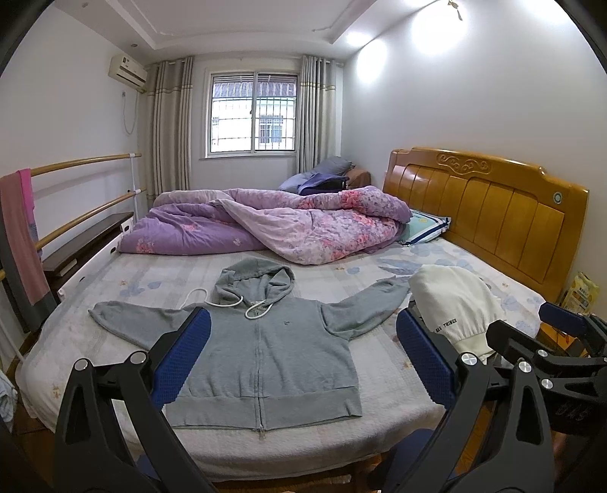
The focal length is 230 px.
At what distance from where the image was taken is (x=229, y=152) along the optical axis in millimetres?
3255

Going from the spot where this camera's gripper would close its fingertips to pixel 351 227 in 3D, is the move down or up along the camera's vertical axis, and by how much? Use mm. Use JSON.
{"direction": "up", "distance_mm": 109}

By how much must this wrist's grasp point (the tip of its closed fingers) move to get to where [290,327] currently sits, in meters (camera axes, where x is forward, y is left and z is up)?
(0.504, 0.037, -0.205)

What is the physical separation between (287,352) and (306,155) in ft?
10.543

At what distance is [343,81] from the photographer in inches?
119.28

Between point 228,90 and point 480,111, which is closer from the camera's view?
point 480,111

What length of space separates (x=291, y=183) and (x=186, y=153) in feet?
5.261

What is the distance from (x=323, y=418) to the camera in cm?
37.1

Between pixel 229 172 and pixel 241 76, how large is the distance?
5.202 feet

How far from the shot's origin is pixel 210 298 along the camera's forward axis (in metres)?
0.735

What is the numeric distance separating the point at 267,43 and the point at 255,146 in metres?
1.640

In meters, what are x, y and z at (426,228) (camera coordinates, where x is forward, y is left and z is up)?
(1.306, -0.765, 0.091)

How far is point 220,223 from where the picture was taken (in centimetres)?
121.0

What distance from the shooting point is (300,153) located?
331.1 cm

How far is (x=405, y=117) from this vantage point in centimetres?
183.5

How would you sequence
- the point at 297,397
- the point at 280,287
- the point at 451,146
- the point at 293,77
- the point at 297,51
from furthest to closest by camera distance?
the point at 293,77
the point at 297,51
the point at 451,146
the point at 280,287
the point at 297,397

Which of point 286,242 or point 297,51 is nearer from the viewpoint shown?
point 286,242

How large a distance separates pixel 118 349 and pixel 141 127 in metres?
3.405

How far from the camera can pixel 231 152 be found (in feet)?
10.622

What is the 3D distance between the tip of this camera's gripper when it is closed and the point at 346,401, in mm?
419

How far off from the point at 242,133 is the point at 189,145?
83.6 cm

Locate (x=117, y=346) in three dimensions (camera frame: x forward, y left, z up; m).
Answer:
(0.458, 0.532, -0.295)

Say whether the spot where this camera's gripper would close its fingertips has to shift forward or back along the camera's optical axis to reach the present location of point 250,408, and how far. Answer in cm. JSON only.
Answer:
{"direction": "forward", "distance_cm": 25.0}

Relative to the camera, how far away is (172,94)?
8.042ft

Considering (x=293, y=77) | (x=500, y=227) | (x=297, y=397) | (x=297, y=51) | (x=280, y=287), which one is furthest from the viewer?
(x=293, y=77)

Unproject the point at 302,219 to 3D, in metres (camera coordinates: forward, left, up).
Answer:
(1.183, 0.006, 0.118)

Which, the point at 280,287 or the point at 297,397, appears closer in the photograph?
the point at 297,397
